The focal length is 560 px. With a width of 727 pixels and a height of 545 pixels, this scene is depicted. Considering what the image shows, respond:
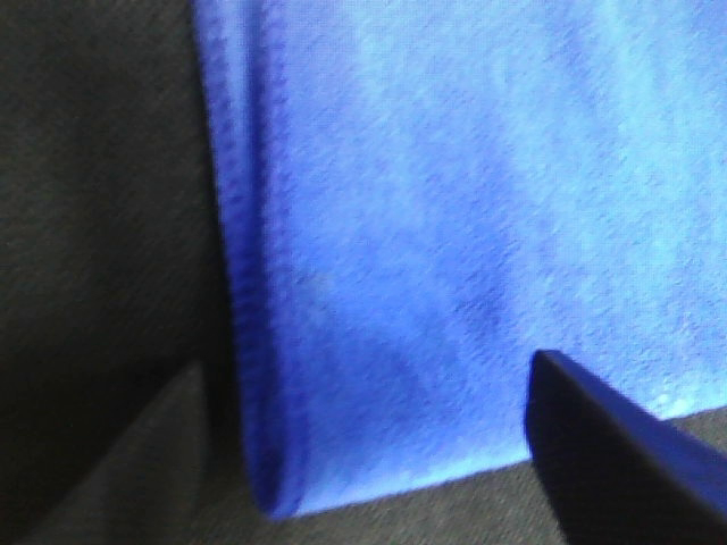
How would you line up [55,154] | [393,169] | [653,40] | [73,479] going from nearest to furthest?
1. [73,479]
2. [55,154]
3. [393,169]
4. [653,40]

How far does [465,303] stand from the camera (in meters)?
0.14

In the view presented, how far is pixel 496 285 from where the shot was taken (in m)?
0.15

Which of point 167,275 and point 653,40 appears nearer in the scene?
point 167,275

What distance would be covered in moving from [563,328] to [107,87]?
12.6 cm

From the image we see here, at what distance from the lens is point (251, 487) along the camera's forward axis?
12.4cm

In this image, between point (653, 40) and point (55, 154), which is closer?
point (55, 154)

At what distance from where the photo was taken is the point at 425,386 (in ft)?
0.45

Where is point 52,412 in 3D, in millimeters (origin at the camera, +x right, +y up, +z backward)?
(-60, -32, -110)

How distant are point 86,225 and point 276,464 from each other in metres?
0.06

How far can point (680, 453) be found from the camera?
3.08 inches

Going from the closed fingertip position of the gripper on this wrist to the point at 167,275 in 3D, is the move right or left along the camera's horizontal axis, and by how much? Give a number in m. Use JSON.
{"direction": "left", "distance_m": 0.040}

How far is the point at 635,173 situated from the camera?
16.1cm

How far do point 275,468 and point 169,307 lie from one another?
0.04 meters

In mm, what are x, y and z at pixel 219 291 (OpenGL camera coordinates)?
(-30, -9, -120)

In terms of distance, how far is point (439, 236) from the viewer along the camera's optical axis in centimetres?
13.9

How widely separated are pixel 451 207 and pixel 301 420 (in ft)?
0.20

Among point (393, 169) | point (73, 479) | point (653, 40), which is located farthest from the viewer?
point (653, 40)

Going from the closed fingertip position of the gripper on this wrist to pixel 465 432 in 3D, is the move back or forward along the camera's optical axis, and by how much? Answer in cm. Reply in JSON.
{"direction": "forward", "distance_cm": 2.2}

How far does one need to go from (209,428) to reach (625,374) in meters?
0.12

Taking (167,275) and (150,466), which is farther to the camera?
(167,275)

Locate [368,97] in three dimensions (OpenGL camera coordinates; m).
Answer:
(0.002, 0.035, -0.129)

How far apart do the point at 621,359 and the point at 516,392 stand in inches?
1.48

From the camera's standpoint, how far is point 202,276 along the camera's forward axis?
4.68 inches

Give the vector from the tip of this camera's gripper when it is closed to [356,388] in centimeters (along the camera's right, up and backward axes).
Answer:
(-0.1, -0.1, -0.8)

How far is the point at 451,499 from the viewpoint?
5.77 inches

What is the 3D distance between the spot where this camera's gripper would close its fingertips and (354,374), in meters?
0.009
